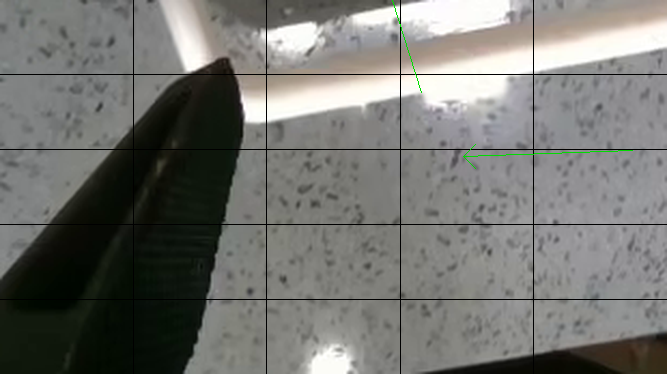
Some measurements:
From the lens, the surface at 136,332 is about 8.8 centimetres away.
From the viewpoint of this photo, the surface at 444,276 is 25.4 centimetres away.
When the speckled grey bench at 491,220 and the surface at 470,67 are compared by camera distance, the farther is the speckled grey bench at 491,220.
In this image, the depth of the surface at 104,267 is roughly 8.5 centimetres.
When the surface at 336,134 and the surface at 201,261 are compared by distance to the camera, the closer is the surface at 201,261.
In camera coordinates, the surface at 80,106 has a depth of 21.3 centimetres.
